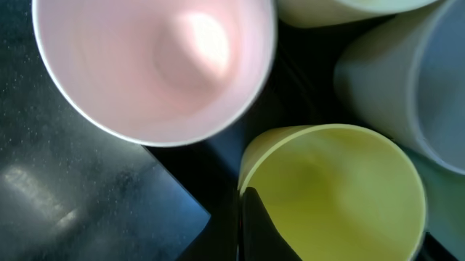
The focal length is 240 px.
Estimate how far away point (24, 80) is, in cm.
15.9
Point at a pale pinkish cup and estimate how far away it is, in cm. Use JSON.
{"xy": [157, 62], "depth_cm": 14.2}
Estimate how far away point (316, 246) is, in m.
0.137
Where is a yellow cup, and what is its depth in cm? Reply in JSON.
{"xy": [331, 175], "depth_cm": 15.4}
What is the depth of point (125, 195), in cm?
18.0
